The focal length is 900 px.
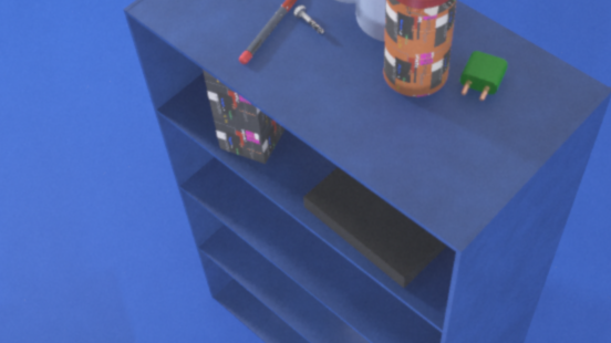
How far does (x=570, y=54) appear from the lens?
183.9 cm

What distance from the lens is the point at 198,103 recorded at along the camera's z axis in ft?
3.73

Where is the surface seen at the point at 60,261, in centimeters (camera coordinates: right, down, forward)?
(-44.1, 16.2, 162.5)

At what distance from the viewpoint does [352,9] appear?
3.204 ft

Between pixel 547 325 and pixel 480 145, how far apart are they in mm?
738

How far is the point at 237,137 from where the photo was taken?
1058 millimetres

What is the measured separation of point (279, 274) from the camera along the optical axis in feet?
4.54

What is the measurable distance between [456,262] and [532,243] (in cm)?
23.5

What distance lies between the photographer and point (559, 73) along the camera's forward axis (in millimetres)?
910

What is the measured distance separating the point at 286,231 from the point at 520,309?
13.05 inches

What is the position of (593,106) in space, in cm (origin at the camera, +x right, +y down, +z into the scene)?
(28.3, -6.4, 88.4)

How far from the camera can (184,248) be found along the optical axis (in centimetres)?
162.7

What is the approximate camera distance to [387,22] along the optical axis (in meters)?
0.84

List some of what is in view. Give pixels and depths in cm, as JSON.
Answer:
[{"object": "pen", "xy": [270, 27], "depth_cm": 95.6}, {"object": "charger", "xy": [483, 73], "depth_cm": 88.9}, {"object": "jar", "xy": [418, 23], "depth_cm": 81.1}]
